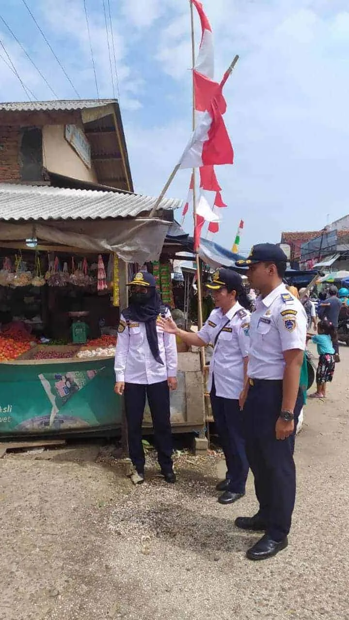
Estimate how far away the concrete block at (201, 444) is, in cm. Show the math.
Endpoints: (201, 437), (201, 454)
Real size ≈ 20.9 cm
Apparent size = 454 - 437 = 17 px
Focal length ≈ 390 px
Depth = focal length * real size / apparent size = 390 * 20.9 / 17 = 479.5 cm
